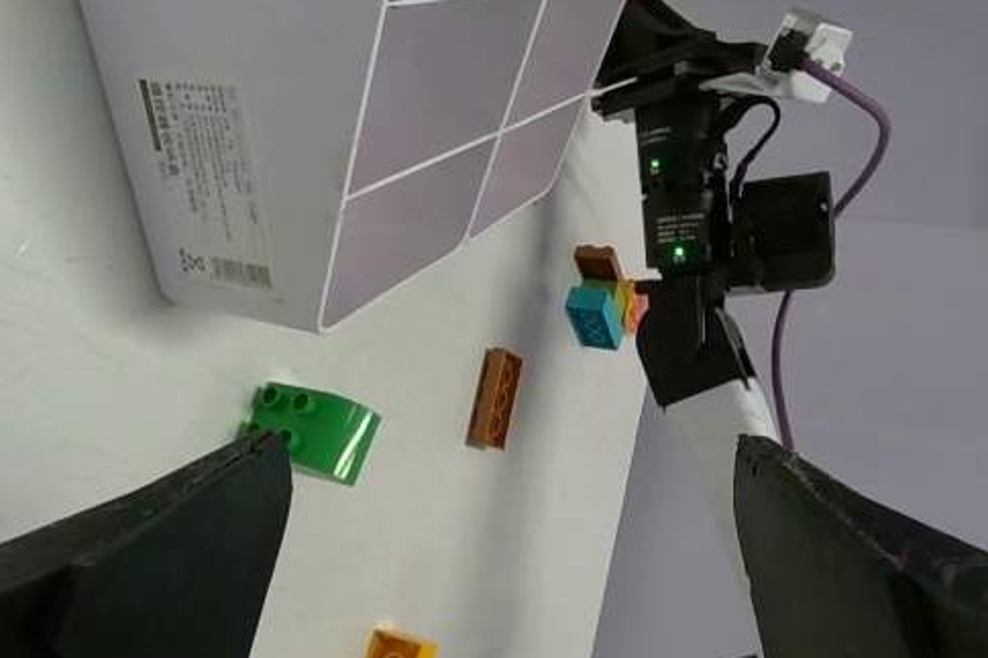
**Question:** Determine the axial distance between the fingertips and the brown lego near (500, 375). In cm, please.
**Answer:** approx. 23.7 centimetres

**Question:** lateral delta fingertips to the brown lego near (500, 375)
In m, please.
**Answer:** 0.020 metres to the left

